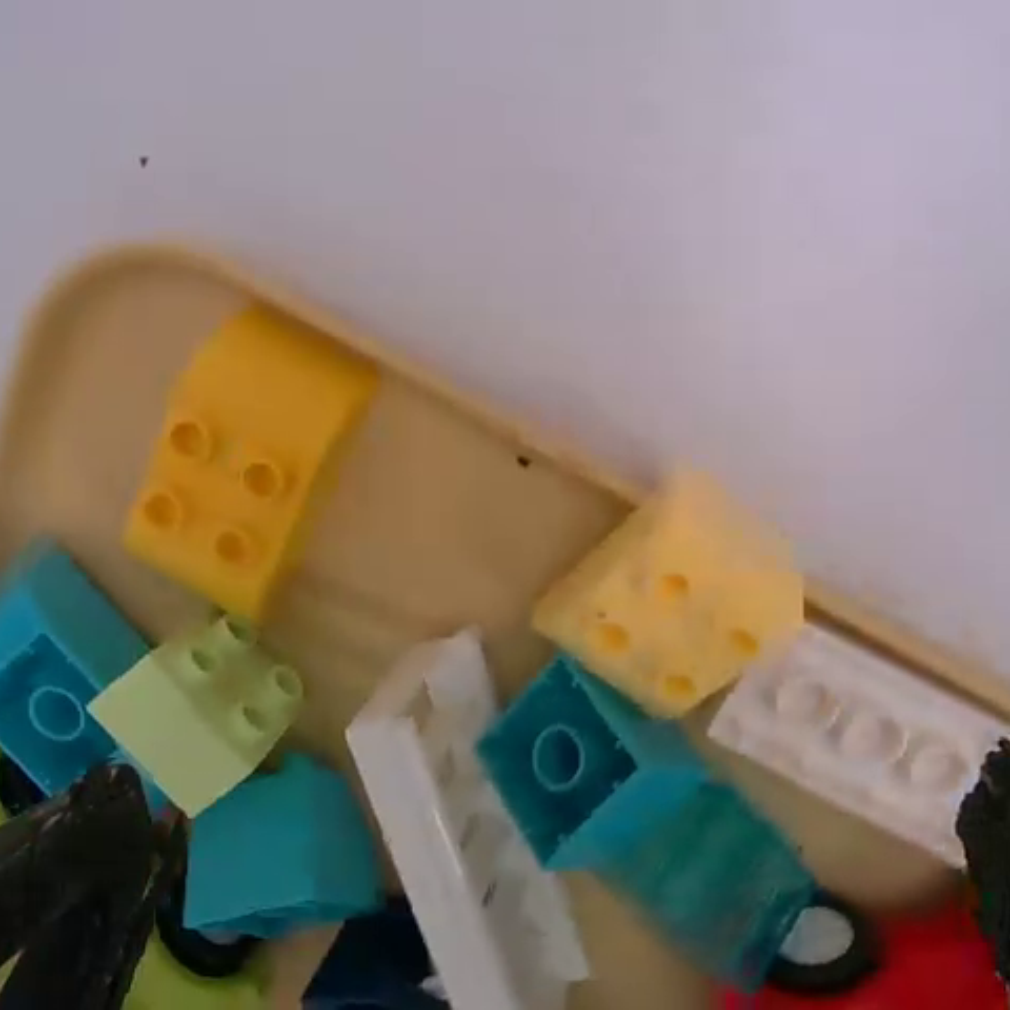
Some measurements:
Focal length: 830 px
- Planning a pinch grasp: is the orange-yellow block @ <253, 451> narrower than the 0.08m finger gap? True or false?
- true
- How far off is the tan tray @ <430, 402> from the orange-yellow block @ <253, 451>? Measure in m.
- Roughly 0.037m.
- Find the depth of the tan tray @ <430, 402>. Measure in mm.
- Close to 174mm.
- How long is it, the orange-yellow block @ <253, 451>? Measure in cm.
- Best guess, 5.8cm.
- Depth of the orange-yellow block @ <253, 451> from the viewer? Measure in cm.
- About 16.1cm.
